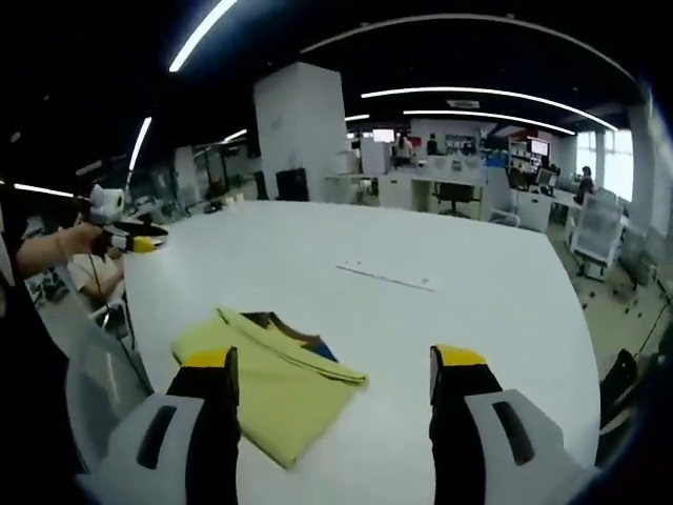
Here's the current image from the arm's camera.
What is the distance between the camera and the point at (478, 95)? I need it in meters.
Close to 3.597 m.
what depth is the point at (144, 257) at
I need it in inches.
It's roughly 36.1 in from the lens.
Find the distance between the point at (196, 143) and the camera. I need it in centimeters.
431.9 cm, roughly.
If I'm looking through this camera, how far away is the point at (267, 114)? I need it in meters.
That's 2.922 m.
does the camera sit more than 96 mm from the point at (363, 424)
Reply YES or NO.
YES
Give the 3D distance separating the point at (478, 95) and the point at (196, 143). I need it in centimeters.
It's about 718.1 cm.
